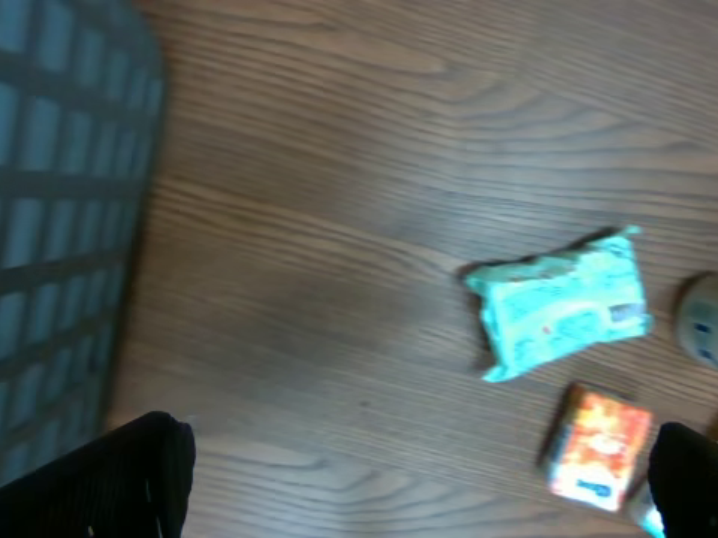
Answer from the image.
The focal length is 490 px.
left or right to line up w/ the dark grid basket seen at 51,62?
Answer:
left
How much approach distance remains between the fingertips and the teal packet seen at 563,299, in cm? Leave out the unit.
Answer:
20.6
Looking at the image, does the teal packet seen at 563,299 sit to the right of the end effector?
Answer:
Yes
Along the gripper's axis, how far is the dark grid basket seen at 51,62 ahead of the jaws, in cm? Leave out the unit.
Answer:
11.5
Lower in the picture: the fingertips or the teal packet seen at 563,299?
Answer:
The fingertips
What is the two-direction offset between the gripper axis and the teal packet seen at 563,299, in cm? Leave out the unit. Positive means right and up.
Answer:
(9.3, -8.4)
